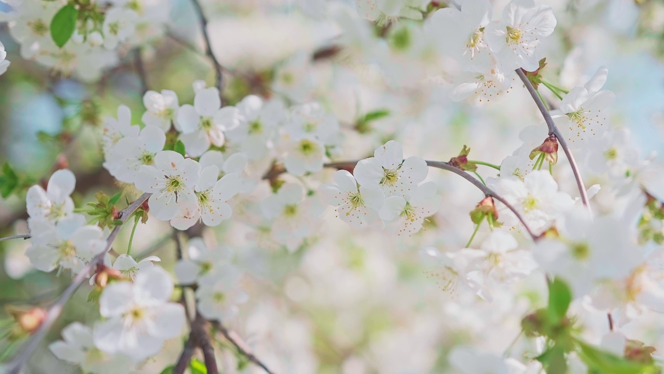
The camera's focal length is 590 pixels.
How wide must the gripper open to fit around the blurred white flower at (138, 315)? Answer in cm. 2.9
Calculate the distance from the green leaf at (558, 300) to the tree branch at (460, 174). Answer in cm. 5.8
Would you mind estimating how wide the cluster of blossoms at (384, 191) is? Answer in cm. 4.3
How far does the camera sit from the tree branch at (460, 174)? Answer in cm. 20.5
